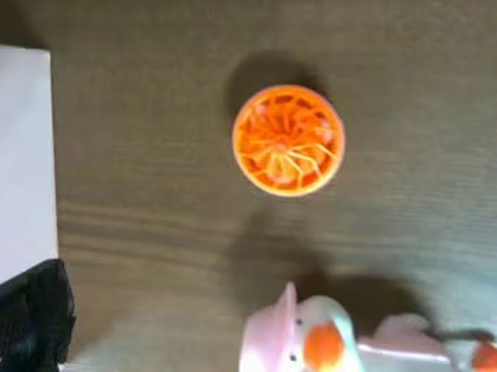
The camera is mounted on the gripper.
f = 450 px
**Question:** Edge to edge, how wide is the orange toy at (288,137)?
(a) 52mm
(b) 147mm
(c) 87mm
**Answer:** a

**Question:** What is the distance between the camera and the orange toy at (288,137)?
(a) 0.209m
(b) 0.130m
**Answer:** a

